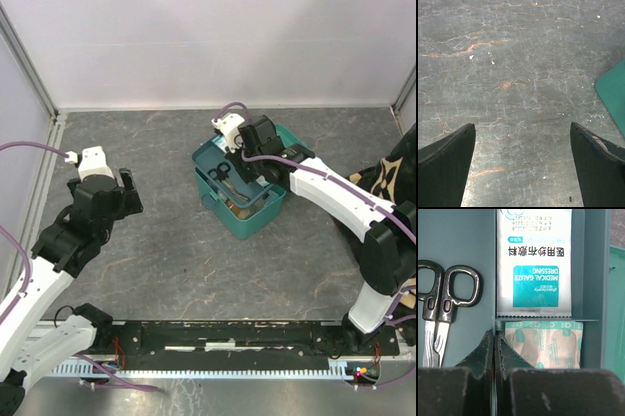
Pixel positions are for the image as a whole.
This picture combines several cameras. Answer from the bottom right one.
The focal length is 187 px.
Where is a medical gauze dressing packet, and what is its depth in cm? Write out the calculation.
Pixel: (534, 265)
Edges: (497, 263), (571, 263)
Size in the image = 571 - 497 = 74 px
Actual size ≈ 5.7 cm
Distance from the camera = focal length · actual size / size in the image = 187 · 5.7 / 74 = 14.4 cm
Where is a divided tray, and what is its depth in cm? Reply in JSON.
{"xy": [448, 235], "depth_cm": 14.6}
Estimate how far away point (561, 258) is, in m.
0.142
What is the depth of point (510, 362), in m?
0.085
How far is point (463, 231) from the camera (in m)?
0.146
